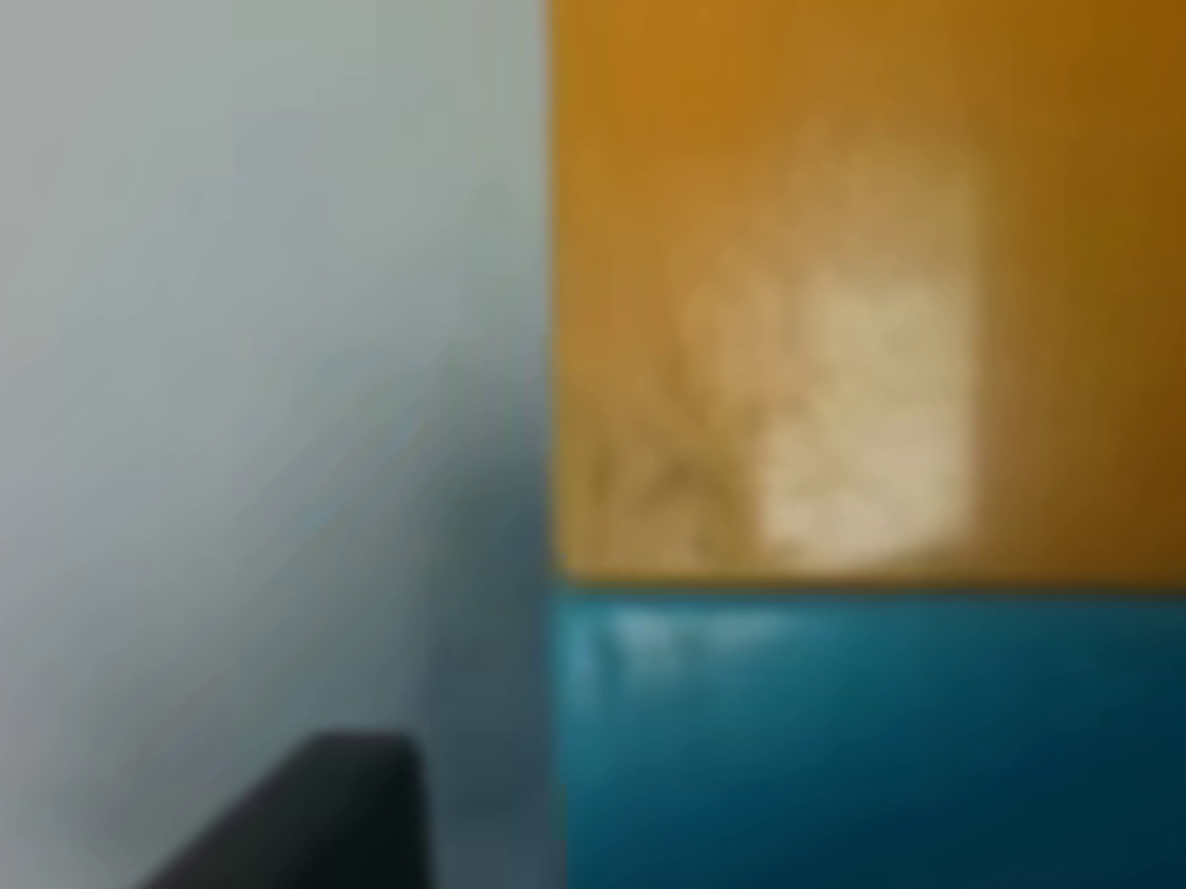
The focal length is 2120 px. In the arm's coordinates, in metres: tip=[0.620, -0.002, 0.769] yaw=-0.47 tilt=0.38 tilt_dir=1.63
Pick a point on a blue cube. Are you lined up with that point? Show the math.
Blue cube: pixel (1044, 820)
Where the gripper would land: (954, 813)
Error right in the picture: about 0.008 m
Error up in the picture: about 0.009 m
Picture right, in the arm's axes = (cos(yaw), sin(yaw)) = (cos(-0.47), sin(-0.47)) = (0.892, -0.453)
Picture up, in the arm's axes = (-sin(yaw), cos(yaw)) = (0.453, 0.892)
Move = error right * picture right + error up * picture up = 0.008 * (0.892, -0.453) + 0.009 * (0.453, 0.892) = (0.011, 0.004) m
Goal = tip + move = (0.620, -0.002) + (0.011, 0.004) = (0.631, 0.002) m
Length of the move = sqrt(0.011^2 + 0.004^2) = 0.012 m
Lined up (within 0.02 m)? 0.012 < 0.02, so yes
